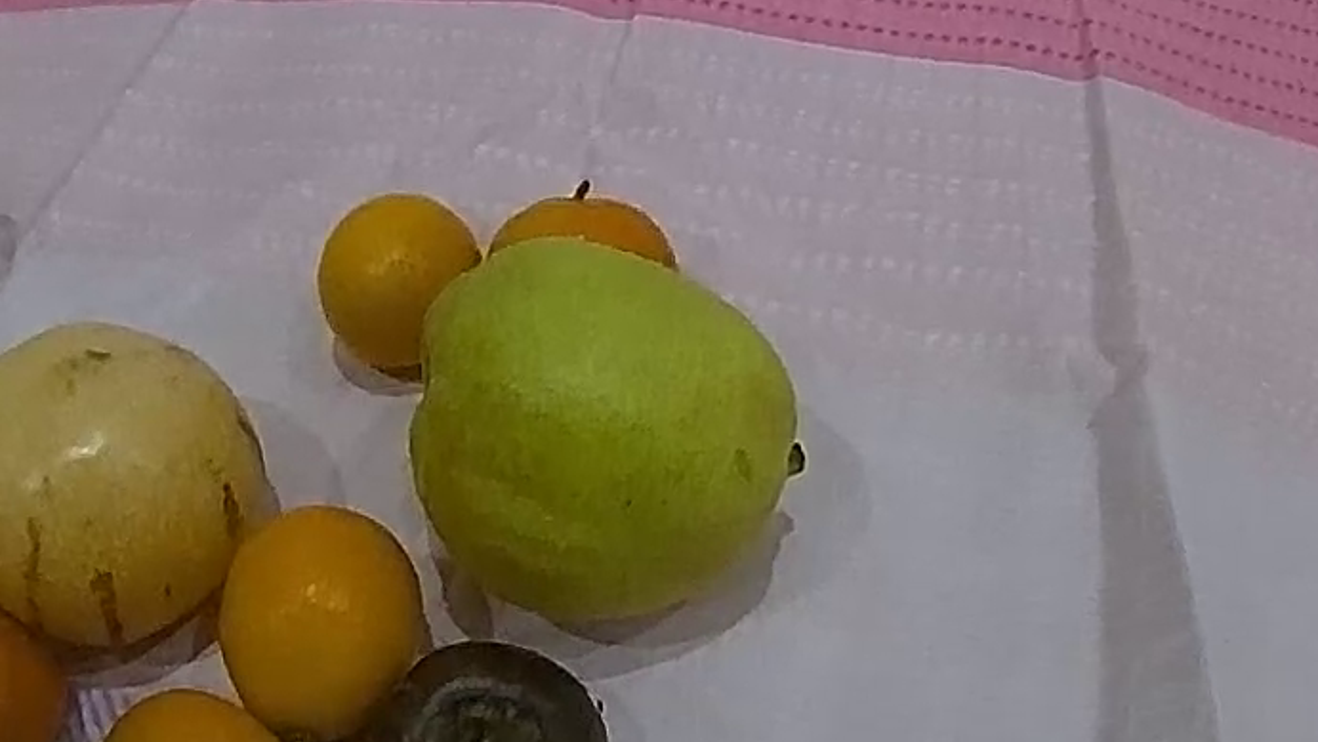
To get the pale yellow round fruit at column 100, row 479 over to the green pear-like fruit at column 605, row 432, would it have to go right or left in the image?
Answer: right
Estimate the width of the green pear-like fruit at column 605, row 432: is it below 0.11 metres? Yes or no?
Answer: yes
